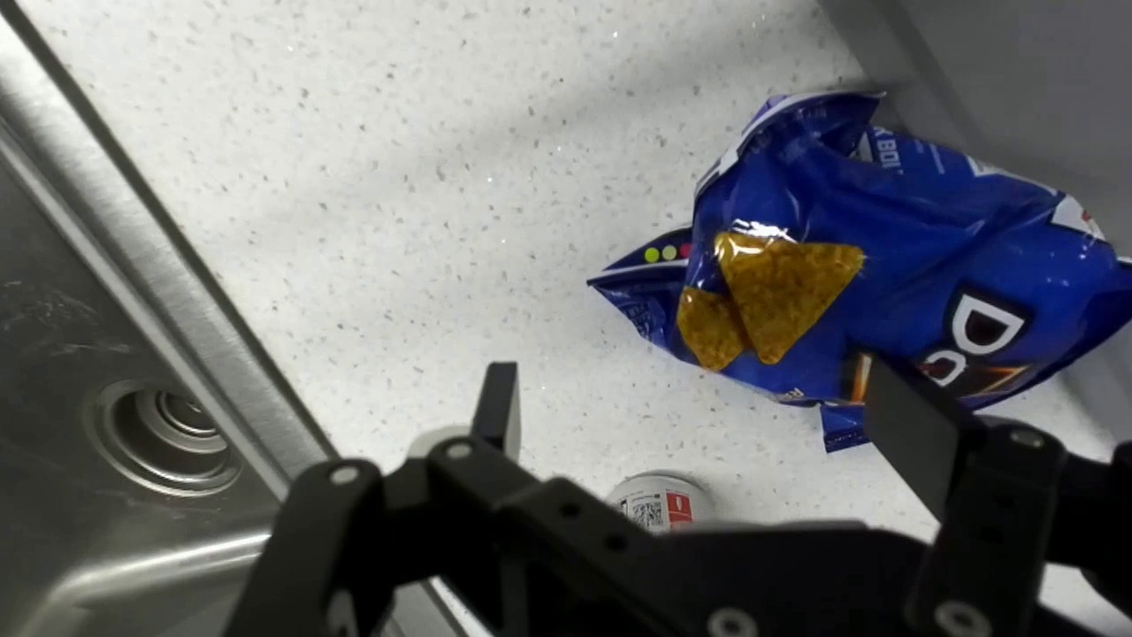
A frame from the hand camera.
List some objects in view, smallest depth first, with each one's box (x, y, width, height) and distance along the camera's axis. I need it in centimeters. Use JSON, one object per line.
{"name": "blue chip bag", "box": [589, 92, 543, 359], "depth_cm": 18.9}
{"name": "stainless steel sink", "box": [0, 3, 335, 634], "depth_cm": 51.9}

